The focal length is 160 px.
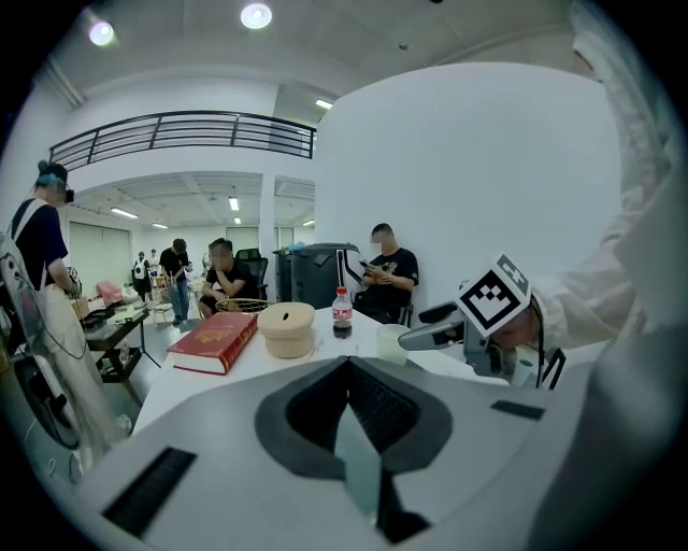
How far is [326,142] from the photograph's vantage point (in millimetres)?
2401

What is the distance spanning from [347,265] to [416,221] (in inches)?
29.20

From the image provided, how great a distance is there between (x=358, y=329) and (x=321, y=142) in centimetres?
339.1

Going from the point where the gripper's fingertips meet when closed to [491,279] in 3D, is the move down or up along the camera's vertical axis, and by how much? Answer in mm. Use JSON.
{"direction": "up", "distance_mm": 50}

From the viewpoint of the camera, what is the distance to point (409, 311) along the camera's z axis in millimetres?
1171

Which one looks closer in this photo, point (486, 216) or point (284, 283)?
point (486, 216)

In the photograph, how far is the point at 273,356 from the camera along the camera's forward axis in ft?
1.270

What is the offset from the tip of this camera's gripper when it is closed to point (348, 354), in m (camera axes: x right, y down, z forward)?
(0.004, 0.159, 0.301)

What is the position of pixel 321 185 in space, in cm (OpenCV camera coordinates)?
(-39.1, -158.0, 260.1)

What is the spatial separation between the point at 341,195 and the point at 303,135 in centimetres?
208.4

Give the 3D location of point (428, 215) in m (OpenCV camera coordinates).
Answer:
(0.681, -0.489, 1.184)

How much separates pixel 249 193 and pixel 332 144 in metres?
2.404

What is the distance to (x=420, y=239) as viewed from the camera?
1.268 meters

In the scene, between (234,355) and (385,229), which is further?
(385,229)

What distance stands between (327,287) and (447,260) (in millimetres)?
1026

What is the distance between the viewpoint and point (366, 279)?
142.2cm

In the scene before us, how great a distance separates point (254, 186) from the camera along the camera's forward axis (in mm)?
3116

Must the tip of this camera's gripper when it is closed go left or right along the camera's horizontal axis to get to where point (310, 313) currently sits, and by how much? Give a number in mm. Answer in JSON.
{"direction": "left", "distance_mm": 107}

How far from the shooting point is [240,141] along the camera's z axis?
7.038 feet

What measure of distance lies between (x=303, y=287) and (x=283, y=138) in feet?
10.414

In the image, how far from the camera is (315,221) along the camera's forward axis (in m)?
2.865

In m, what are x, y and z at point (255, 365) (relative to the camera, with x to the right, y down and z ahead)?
(-0.223, 0.224, 0.346)

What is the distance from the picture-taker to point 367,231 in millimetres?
1793

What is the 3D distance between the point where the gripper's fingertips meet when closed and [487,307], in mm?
161

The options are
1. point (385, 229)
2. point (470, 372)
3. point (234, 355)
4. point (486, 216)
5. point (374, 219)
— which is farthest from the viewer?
point (374, 219)

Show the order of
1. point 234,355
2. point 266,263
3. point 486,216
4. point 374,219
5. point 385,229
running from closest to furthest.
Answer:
point 234,355 < point 486,216 < point 385,229 < point 374,219 < point 266,263

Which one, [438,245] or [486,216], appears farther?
[438,245]
